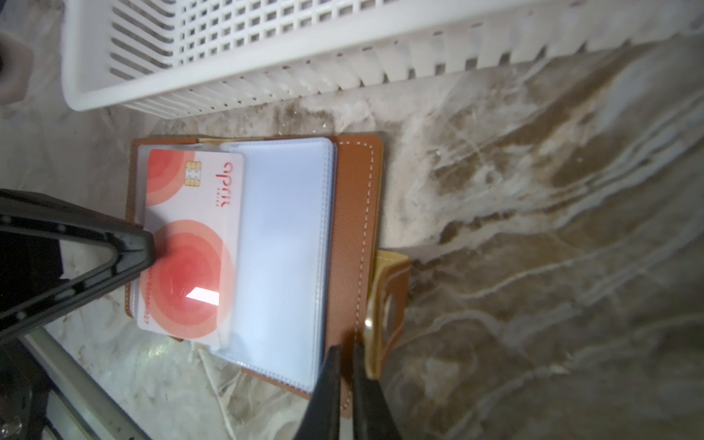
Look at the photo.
<question>If the credit card at (x=190, y=243) slid straight away from the gripper, which way would it move across this image, left or right?</question>
<answer>left</answer>
<question>Suppose a hand presses on the camera-view left side of the credit card at (x=190, y=243) and shoves it sideways; will the credit card at (x=190, y=243) go toward the gripper or away from the gripper?</question>
<answer>toward the gripper</answer>
